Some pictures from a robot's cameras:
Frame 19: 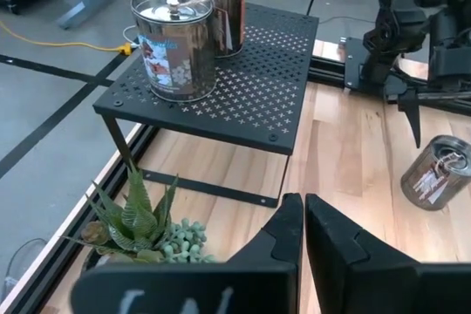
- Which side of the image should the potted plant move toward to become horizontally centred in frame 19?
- right
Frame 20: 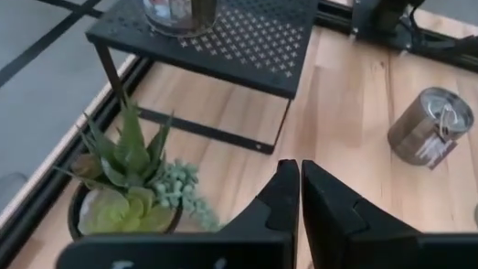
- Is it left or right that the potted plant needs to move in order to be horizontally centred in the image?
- right
